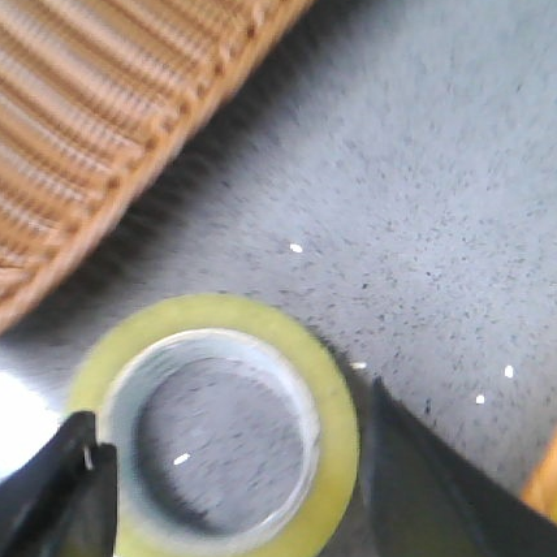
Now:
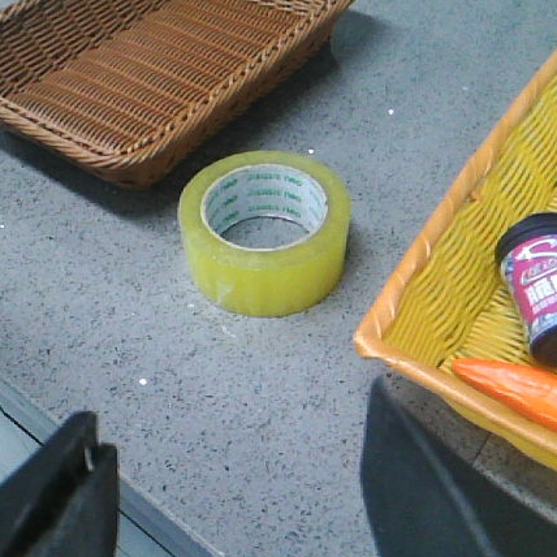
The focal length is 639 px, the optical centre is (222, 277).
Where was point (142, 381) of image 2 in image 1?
out of view
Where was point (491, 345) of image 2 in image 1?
out of view
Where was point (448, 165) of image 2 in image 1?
[537, 260]
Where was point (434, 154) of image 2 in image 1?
[516, 229]
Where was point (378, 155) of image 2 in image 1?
[420, 226]
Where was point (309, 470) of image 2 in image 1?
out of view
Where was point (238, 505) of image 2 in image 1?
out of view
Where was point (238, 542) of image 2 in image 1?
out of view
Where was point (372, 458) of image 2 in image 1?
on the gripper
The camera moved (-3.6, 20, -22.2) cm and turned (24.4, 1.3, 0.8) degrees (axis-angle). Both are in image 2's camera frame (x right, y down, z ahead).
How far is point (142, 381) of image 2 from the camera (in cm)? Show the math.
In image 1: out of view, so can't triangulate
Depth by eye ~ 38.8 cm
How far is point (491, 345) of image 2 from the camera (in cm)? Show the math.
In image 1: out of view, so can't triangulate
Depth by eye ~ 37.5 cm
